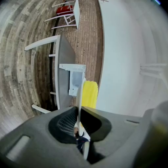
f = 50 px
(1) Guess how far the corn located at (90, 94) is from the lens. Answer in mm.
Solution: The corn located at (90, 94) sits about 138 mm away.
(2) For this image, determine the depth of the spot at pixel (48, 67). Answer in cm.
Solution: About 109.8 cm from the camera.
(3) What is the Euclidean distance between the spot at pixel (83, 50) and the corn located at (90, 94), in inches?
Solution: Around 50.0 in, point to point.
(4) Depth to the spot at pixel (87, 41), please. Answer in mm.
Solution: The depth is 1014 mm.
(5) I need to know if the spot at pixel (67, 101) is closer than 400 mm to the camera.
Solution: no
